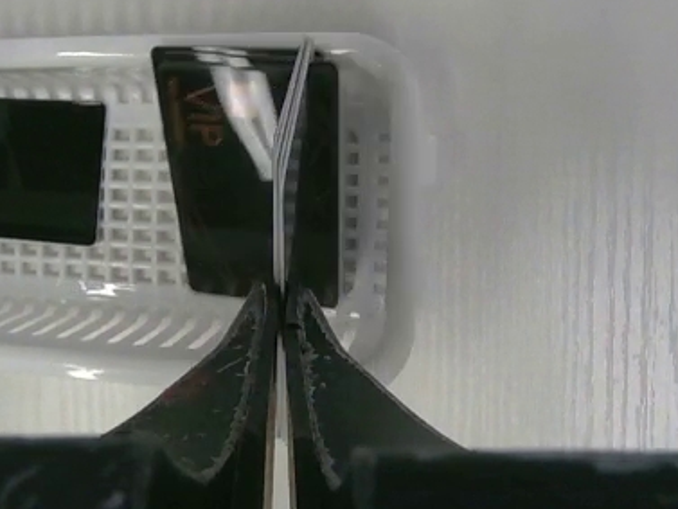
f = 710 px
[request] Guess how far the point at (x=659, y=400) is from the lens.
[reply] Around 232 millimetres.
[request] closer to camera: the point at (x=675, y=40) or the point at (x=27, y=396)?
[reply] The point at (x=675, y=40) is nearer the lens.
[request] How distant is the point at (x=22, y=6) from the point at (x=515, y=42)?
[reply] 186 millimetres or so.
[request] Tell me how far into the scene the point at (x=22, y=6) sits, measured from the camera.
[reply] 261 millimetres from the camera.
